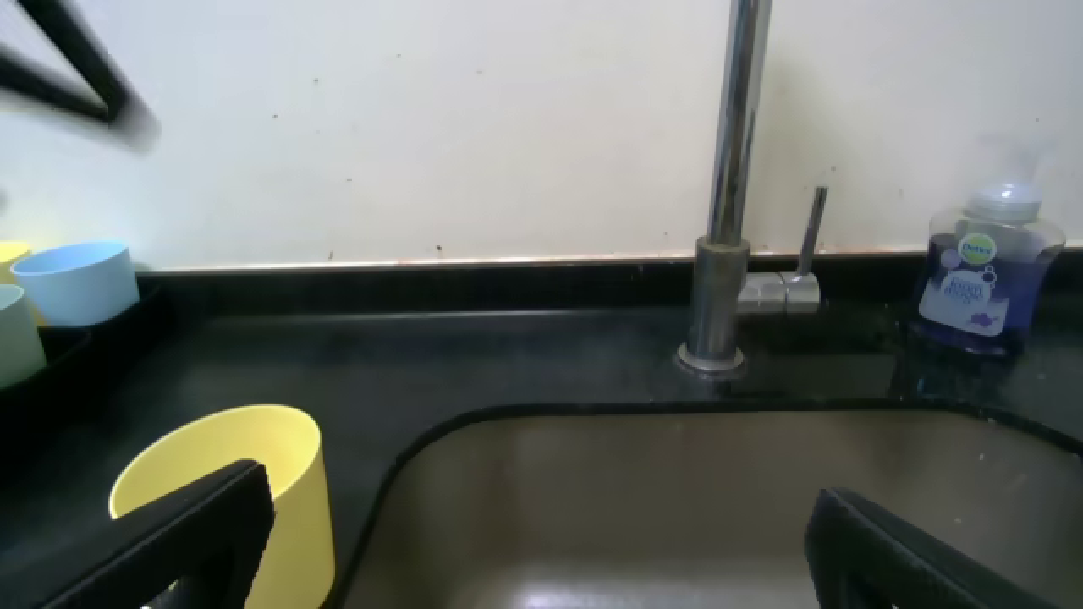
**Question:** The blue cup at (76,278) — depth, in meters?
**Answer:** 0.432 m

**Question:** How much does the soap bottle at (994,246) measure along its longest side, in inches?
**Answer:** 5.0 in

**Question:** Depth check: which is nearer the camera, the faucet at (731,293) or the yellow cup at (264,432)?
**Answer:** the yellow cup

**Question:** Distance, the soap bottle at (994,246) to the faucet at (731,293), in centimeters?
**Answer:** 20.9 cm

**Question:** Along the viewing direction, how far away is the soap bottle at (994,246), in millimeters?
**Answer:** 409 mm

